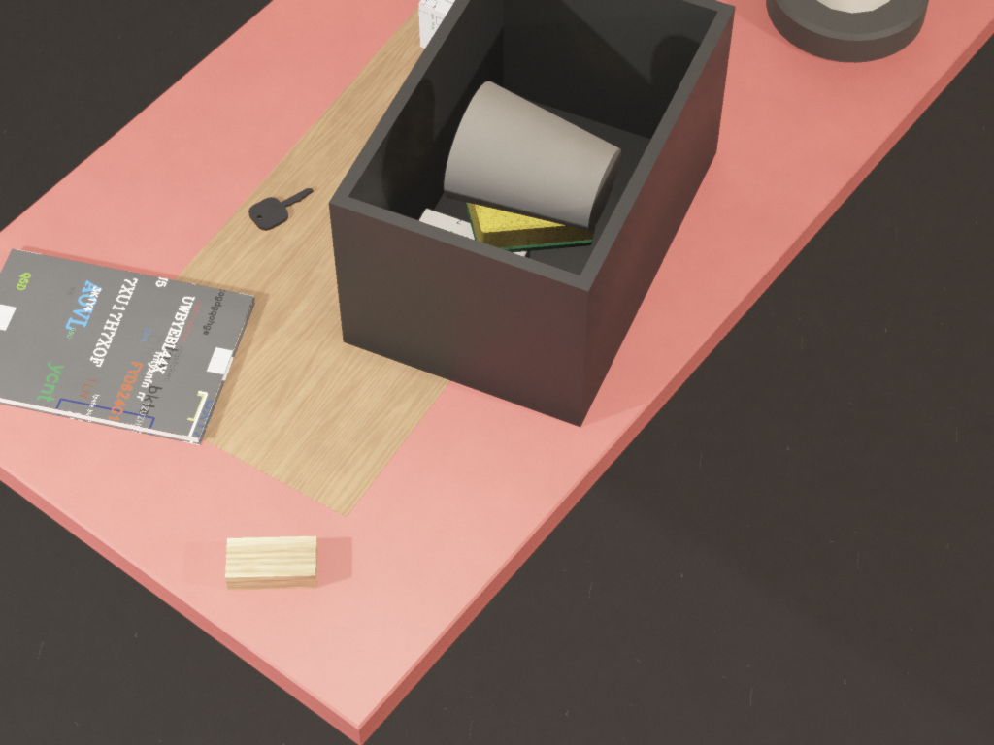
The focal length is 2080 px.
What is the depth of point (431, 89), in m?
1.59
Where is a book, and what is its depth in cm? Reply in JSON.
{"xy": [115, 344], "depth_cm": 161.2}
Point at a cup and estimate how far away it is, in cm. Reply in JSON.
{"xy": [529, 162], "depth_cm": 149.5}
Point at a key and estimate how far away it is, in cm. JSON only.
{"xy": [274, 210], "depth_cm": 169.7}
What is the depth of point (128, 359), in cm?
160.4
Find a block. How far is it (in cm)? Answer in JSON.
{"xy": [272, 563], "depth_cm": 149.1}
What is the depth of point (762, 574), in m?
2.27
